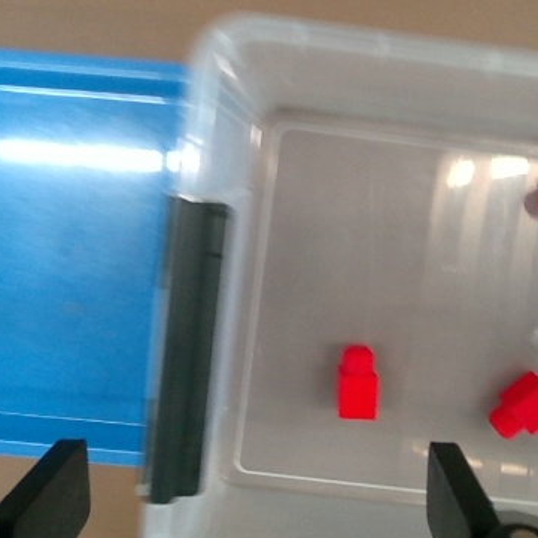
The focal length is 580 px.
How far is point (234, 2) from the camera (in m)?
0.467
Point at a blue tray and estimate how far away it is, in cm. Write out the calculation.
Position in the image: (36, 160)
Edge pixels: (9, 451), (42, 55)
Apparent size = sqrt((42 - 9)^2 + (451 - 55)^2) = 397 px
True size: about 32.8 cm
Distance from the camera = focal length * true size / apparent size = 580 * 32.8 / 397 = 47.9 cm
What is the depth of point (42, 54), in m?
0.443
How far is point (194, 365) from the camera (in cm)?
31.9
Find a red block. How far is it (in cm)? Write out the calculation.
Position in the image: (356, 368)
Edge pixels: (357, 346), (357, 419)
Apparent size = 419 - 346 = 73 px
True size: about 5.9 cm
Distance from the camera = focal length * true size / apparent size = 580 * 5.9 / 73 = 46.9 cm
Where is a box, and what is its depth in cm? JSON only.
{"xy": [370, 164], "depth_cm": 48.3}
